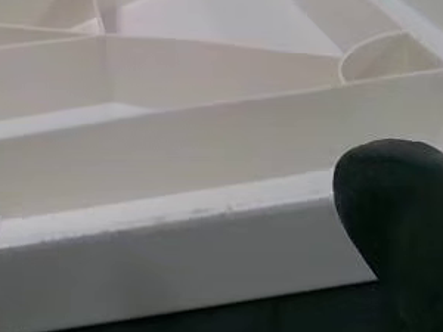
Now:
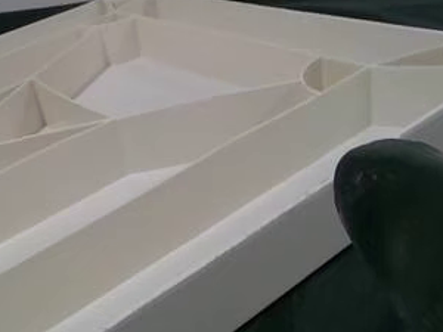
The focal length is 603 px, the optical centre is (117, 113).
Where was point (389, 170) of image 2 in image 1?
on the gripper
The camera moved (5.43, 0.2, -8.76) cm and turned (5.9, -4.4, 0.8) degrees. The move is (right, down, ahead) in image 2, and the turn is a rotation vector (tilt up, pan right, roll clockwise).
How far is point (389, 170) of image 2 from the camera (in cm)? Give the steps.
Match in image 1: it moves with the camera, so can't triangulate
Estimated depth ≈ 9.0 cm
